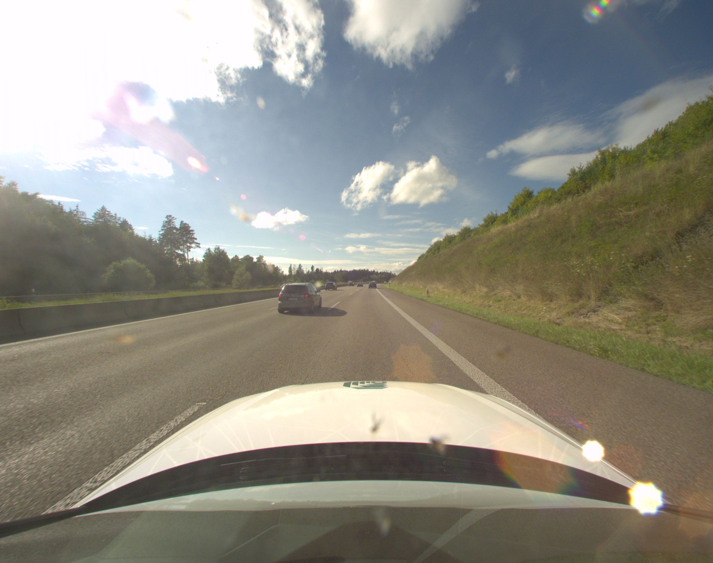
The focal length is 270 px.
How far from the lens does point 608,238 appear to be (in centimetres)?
1396

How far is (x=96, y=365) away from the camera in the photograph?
518 centimetres

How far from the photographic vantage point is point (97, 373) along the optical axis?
469 centimetres

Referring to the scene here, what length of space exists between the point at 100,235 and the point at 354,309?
69029 mm

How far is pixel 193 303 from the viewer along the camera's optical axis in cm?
1642

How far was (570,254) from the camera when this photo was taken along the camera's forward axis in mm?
14541

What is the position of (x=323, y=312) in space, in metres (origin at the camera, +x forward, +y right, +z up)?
(14.02, -2.02, -1.68)

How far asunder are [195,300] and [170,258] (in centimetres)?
7773

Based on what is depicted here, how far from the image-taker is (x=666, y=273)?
24.1 ft

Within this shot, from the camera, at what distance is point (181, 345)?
6.69 m

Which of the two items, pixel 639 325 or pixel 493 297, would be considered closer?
pixel 639 325

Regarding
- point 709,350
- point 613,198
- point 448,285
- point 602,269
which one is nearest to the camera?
point 709,350

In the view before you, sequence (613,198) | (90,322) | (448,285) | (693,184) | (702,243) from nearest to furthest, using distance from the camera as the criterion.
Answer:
(702,243), (90,322), (693,184), (613,198), (448,285)

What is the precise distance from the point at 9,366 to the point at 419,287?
41.3m

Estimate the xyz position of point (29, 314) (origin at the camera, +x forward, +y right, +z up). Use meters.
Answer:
(8.43, -10.51, -1.06)

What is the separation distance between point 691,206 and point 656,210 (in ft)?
7.21

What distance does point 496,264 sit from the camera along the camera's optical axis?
2355 cm

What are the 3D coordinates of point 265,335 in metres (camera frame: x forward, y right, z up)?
(7.95, -2.87, -1.63)

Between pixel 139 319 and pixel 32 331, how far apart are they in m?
3.58

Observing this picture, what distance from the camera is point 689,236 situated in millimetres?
8270

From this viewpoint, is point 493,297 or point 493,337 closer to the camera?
point 493,337

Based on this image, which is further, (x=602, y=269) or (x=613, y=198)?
(x=613, y=198)

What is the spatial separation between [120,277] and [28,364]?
49.6m
